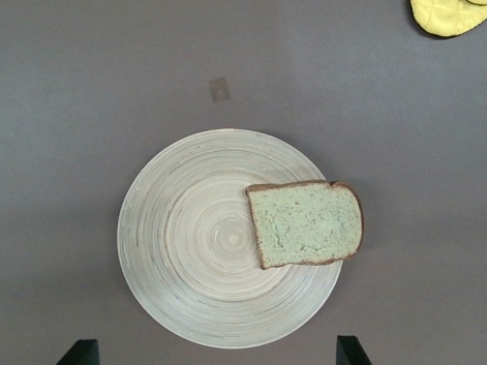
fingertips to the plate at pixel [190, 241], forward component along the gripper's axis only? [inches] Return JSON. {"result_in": 15.7}
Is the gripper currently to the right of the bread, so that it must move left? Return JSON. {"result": false}
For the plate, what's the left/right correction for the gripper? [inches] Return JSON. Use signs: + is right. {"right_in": -2.6}
